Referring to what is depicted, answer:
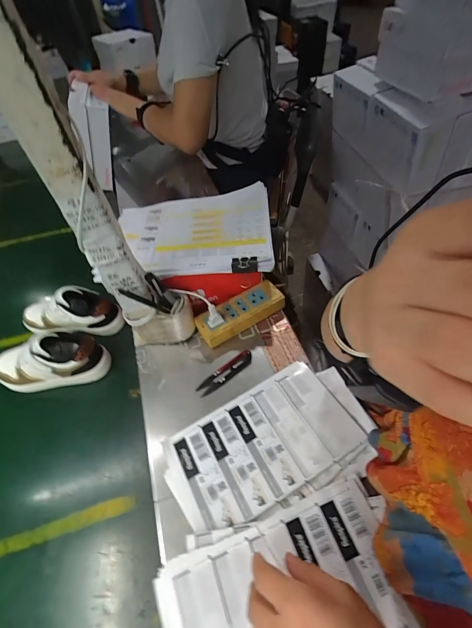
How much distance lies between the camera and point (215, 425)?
0.43m

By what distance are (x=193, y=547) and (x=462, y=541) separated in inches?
10.11

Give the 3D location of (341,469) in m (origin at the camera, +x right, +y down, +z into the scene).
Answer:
(0.131, 0.194, 0.381)

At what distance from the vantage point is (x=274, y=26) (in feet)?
4.81

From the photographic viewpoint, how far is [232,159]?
2.975 feet

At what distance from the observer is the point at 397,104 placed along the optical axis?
0.62 meters

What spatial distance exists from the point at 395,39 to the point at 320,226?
46.97 inches

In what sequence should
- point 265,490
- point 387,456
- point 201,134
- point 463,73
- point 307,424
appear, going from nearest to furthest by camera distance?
point 387,456
point 265,490
point 307,424
point 463,73
point 201,134

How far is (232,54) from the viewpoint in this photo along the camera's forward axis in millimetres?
698

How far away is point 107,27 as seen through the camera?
1.75m

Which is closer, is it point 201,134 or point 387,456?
point 387,456

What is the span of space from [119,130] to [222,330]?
1234mm

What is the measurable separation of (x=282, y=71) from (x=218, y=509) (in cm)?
210.8

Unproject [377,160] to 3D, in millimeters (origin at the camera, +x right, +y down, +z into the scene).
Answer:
(372, -402, 803)

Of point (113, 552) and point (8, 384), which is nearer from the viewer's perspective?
point (113, 552)

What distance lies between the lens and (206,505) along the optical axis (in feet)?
1.22

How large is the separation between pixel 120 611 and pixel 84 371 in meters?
0.32

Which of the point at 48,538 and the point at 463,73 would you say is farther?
the point at 463,73

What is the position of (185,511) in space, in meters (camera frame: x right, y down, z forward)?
(-0.060, 0.238, 0.369)

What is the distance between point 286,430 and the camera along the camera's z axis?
0.42m

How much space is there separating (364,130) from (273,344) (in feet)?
2.07

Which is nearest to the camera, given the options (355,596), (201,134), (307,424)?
(355,596)

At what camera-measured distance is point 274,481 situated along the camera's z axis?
0.38 meters
